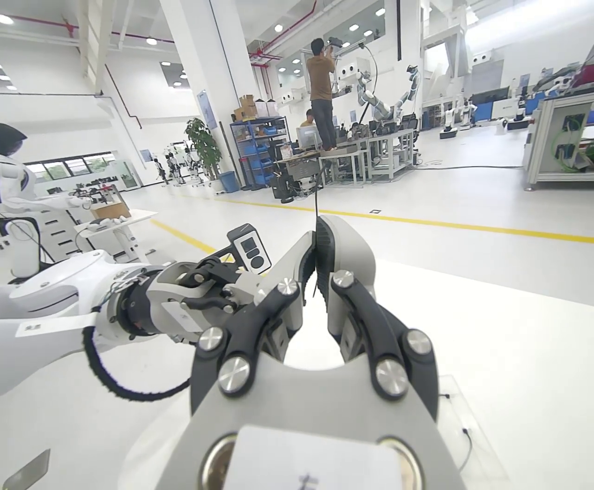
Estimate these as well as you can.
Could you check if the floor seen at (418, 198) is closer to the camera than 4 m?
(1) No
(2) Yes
2
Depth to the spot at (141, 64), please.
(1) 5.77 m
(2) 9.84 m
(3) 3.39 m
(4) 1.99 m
1
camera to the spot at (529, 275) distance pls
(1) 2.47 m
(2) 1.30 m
2
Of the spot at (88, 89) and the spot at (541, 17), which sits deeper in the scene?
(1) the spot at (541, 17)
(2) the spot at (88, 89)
2
